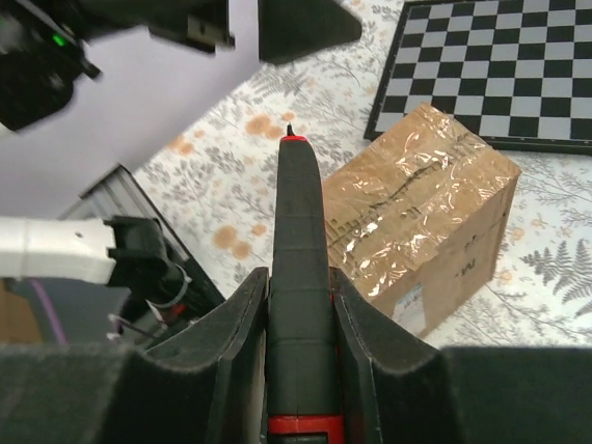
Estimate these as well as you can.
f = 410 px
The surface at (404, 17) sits 710 millimeters from the camera.
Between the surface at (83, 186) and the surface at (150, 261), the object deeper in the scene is the surface at (83, 186).
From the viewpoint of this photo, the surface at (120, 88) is 696 millimeters away.
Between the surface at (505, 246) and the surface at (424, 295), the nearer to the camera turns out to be the surface at (424, 295).
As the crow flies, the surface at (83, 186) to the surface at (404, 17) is 654 millimeters.
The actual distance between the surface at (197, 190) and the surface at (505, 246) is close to 471 millimeters.
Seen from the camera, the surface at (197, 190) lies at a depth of 688 millimeters.
